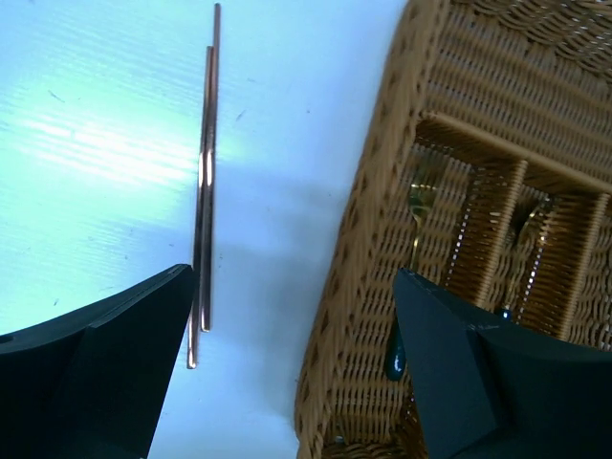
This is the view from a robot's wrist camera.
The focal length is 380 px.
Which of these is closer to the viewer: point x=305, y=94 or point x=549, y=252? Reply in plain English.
Going with point x=305, y=94.
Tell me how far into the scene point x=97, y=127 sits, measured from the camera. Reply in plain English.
About 244 millimeters.
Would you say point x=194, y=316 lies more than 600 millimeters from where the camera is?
Nope
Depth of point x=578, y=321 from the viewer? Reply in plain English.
It's roughly 361 millimeters from the lens.
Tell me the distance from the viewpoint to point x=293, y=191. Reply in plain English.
I'd estimate 283 millimeters.
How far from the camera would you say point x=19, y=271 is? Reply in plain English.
That's 242 millimeters.
